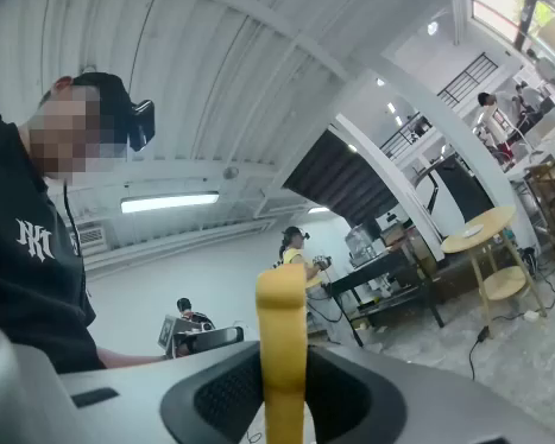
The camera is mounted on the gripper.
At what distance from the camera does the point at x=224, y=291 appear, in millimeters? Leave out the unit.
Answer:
3093
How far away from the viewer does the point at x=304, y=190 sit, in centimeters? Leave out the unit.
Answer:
345.6
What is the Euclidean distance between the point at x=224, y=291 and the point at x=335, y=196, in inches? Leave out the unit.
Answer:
111.4
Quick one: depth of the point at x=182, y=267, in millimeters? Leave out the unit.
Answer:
3030
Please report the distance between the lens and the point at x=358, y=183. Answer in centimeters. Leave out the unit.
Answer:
325.2
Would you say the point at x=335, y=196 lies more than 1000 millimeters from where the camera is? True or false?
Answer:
true
